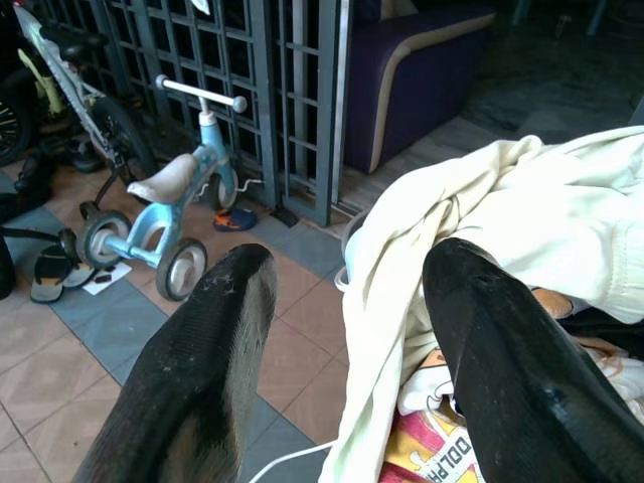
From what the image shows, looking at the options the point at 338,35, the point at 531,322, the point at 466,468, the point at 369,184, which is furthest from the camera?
the point at 369,184

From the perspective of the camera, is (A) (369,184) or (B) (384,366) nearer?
(B) (384,366)

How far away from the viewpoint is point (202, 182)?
3.953 feet

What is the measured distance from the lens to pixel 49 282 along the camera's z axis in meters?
1.11

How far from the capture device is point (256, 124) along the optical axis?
1244mm

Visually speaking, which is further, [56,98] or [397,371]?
[56,98]

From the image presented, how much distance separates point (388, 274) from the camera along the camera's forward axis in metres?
0.26

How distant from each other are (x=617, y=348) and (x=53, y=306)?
1253mm

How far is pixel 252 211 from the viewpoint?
1.34 metres

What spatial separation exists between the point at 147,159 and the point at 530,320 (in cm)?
130.2

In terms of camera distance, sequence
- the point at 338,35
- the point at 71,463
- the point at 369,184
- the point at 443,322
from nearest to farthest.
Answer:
the point at 443,322 → the point at 71,463 → the point at 338,35 → the point at 369,184

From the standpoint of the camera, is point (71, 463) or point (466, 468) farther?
point (71, 463)

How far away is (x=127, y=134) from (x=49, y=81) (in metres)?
0.60

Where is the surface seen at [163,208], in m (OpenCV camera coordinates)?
(-0.450, -0.085, 1.117)

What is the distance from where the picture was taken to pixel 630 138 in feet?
0.76

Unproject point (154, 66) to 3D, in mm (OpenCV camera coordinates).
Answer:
(-604, -608, 1417)

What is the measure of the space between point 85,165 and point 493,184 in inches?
63.54

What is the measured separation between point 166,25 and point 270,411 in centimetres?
118.9

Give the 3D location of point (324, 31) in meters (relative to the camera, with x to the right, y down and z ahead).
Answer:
(-0.005, -0.517, 1.005)

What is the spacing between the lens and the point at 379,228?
272 mm

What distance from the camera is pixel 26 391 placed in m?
0.93

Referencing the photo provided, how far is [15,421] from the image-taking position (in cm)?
88.3

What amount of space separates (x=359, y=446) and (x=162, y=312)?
36.88 inches
